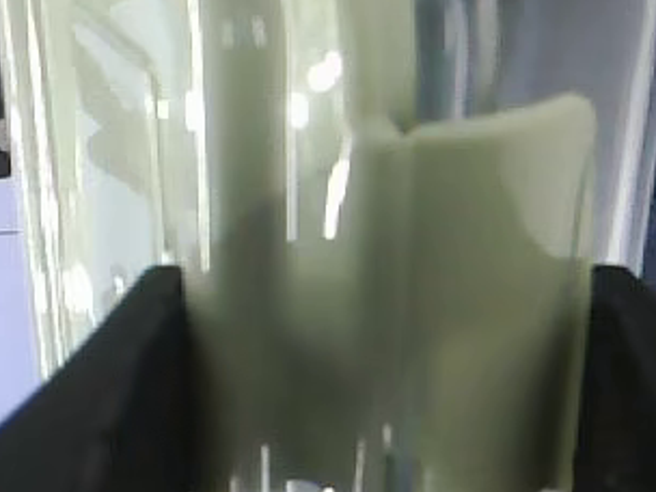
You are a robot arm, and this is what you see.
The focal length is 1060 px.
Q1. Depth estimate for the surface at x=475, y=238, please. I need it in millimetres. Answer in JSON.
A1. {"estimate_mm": 90}

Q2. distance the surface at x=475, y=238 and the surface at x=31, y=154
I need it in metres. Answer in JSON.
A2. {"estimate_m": 0.090}

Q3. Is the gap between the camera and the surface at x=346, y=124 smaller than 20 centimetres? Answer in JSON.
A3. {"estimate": true}

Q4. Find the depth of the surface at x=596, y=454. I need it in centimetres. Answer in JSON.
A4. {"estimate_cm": 10.3}

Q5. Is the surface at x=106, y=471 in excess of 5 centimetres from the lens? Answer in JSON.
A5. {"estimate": true}

